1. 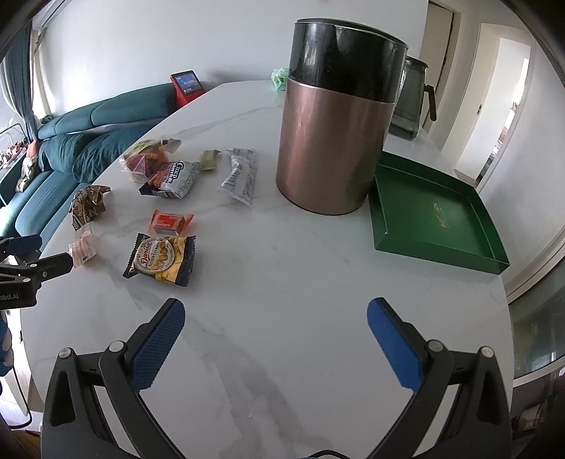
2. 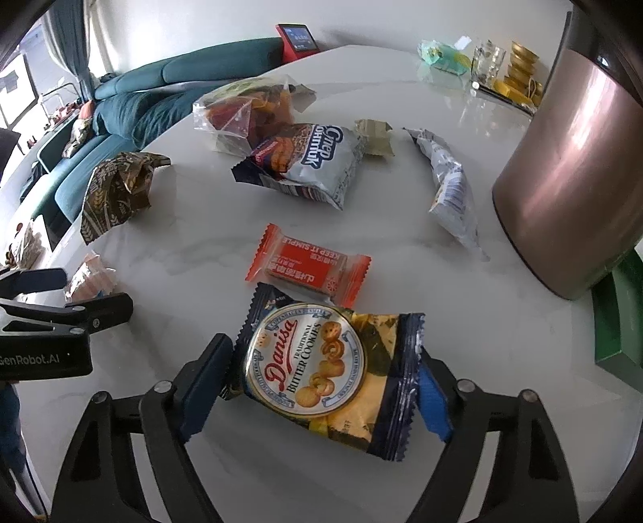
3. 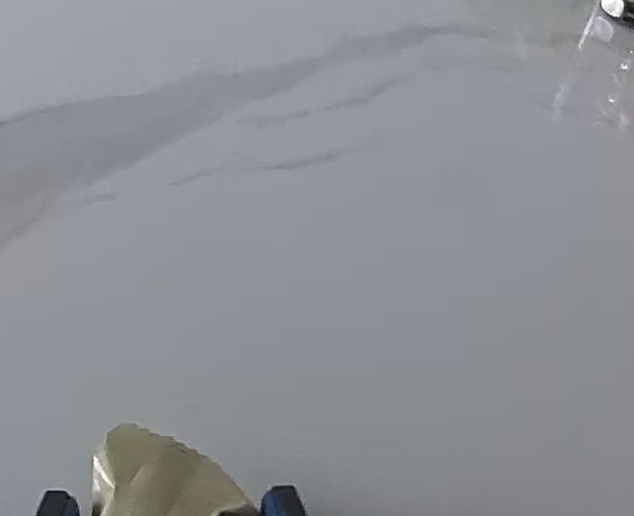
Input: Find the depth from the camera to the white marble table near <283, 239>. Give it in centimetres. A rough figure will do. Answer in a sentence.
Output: It's about 17 centimetres away.
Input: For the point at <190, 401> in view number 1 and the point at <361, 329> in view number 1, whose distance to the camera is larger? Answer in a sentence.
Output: The point at <361, 329> in view number 1 is further away.
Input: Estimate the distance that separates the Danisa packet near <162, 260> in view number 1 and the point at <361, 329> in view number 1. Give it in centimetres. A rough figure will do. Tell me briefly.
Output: approx 22 centimetres
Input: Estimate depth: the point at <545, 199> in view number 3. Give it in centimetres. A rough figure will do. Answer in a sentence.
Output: Its depth is about 21 centimetres.
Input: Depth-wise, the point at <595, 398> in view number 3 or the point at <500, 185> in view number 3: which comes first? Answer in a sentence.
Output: The point at <595, 398> in view number 3 is closer to the camera.
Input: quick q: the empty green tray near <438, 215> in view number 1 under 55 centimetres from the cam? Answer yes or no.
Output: yes
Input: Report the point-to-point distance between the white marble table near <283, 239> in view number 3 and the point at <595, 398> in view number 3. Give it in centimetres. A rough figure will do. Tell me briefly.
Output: 10 centimetres or so.
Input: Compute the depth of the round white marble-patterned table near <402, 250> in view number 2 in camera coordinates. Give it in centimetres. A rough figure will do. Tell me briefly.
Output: Close to 15 centimetres.
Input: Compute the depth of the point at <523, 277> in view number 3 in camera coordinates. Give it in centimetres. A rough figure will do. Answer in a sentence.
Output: I'd say 18 centimetres.
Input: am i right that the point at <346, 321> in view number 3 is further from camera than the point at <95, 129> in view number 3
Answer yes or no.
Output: no
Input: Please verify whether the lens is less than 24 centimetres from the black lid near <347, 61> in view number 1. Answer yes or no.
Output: yes
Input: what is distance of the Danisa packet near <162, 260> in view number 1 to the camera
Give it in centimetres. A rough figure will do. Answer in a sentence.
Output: That's 21 centimetres.
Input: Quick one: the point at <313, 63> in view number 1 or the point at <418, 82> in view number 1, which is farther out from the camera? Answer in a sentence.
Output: I think the point at <418, 82> in view number 1.
